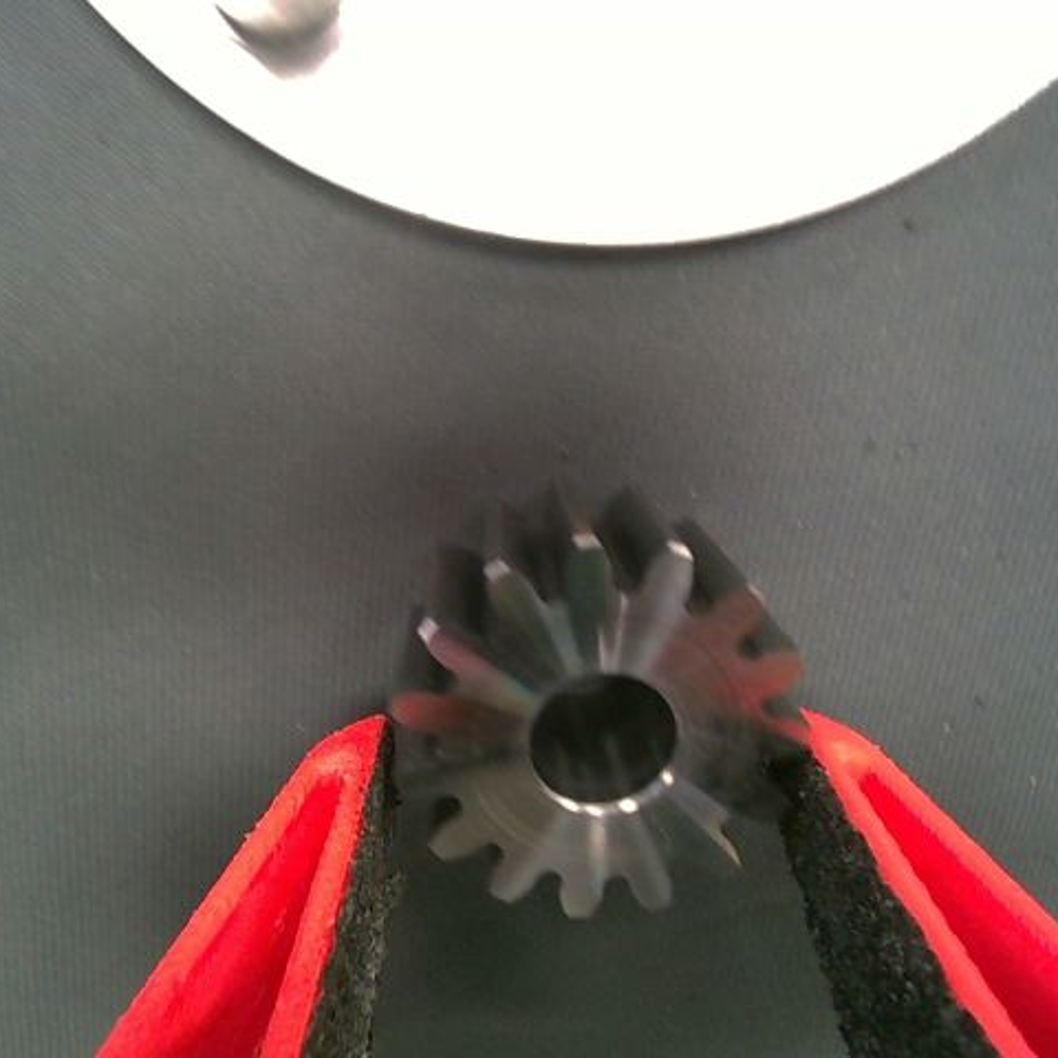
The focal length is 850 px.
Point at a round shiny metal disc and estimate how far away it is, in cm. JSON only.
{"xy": [602, 122], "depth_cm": 8.4}
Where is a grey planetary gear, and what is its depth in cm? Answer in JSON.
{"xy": [598, 671], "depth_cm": 8.2}
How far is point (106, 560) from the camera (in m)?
0.103
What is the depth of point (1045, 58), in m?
0.085
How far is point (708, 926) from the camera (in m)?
0.120
